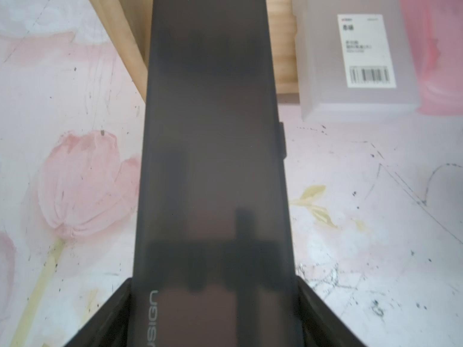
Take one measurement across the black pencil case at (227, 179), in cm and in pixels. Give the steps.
Physical size: about 6.6 cm
Edge pixels: (141, 179), (285, 179)
Size in pixels = 285 - 141 = 144 px
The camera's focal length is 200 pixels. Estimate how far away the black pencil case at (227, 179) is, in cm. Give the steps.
Depth = focal length * physical size / size in pixels = 200 * 6.6 / 144 = 9.2 cm
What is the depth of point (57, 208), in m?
0.204
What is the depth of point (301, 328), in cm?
6.5
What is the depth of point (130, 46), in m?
0.122
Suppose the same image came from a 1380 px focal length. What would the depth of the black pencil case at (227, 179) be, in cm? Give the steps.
Depth = focal length * physical size / size in pixels = 1380 * 6.6 / 144 = 63.2 cm
